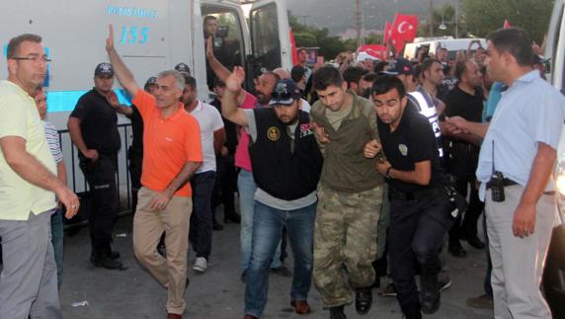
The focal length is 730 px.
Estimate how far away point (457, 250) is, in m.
7.570
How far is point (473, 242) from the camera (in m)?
7.840
